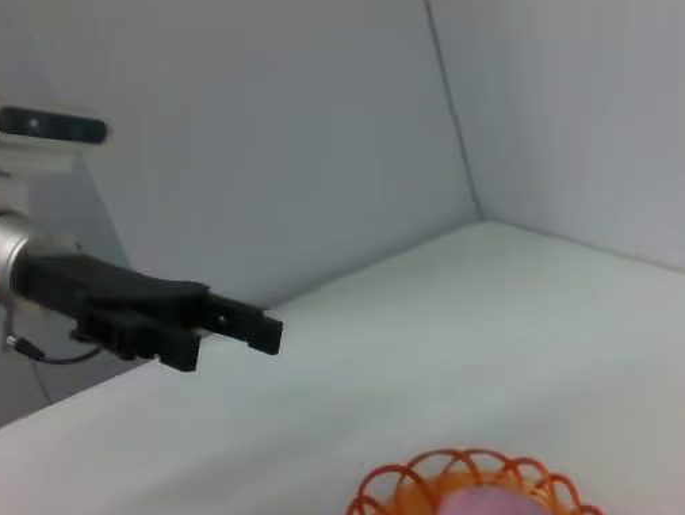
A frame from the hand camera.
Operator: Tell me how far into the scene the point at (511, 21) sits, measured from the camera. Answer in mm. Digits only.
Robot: 799
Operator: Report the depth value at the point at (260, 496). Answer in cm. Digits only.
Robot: 59.7
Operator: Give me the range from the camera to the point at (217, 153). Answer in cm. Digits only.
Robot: 88.5
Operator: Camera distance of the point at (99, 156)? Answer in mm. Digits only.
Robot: 848
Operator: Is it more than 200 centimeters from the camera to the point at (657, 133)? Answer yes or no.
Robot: No
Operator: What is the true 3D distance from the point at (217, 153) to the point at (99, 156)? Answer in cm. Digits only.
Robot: 12.1
